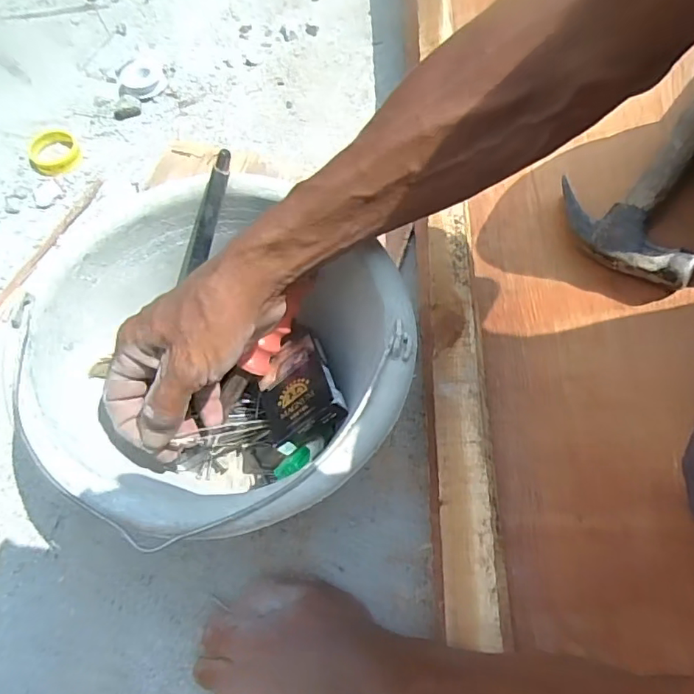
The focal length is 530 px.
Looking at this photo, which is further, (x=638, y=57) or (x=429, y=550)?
(x=429, y=550)

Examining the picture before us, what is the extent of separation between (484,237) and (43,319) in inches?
15.04

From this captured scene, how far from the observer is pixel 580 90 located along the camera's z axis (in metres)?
0.286

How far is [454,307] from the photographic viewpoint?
0.446m

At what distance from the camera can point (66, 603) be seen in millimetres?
441

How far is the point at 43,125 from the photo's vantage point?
679 millimetres

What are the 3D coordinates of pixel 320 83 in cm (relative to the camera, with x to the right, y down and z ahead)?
(-3.4, -33.8, 68.6)

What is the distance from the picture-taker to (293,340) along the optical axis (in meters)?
0.453

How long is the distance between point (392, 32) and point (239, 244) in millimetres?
541

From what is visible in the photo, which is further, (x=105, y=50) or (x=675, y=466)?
(x=105, y=50)

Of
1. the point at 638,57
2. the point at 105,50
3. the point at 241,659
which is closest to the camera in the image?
the point at 638,57

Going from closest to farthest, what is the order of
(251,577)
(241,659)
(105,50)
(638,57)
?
(638,57) → (241,659) → (251,577) → (105,50)

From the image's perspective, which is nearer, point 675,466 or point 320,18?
point 675,466

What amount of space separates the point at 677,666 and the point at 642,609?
3.5 centimetres

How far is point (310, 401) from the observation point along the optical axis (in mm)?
412

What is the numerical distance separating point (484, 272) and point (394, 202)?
0.699ft

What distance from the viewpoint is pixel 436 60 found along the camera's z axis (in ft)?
0.961

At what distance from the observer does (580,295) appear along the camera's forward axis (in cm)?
46.2

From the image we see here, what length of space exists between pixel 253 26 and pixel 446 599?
74.5 cm

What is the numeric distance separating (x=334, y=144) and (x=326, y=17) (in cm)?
22.9

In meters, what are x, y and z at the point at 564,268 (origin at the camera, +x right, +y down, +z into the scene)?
(0.194, -0.070, 0.476)

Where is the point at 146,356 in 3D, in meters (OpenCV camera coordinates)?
(-0.129, 0.006, 0.346)

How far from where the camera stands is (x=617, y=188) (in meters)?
0.526
